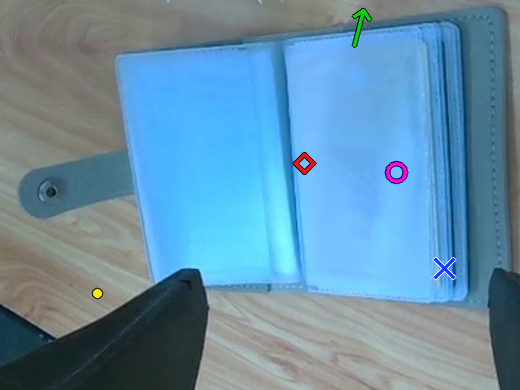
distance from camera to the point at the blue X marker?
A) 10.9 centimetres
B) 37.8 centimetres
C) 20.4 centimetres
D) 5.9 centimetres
C)
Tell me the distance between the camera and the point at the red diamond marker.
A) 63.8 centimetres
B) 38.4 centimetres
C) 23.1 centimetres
C)
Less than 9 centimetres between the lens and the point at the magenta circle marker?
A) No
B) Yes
A)
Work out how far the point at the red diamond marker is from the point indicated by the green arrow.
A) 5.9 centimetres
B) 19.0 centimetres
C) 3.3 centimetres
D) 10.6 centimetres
A)
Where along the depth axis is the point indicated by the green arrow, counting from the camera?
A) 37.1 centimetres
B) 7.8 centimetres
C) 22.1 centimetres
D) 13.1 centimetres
C)
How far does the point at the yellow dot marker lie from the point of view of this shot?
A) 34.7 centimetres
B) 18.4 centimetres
A)
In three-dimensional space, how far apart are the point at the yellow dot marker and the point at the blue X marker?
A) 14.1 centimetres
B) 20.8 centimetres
B)
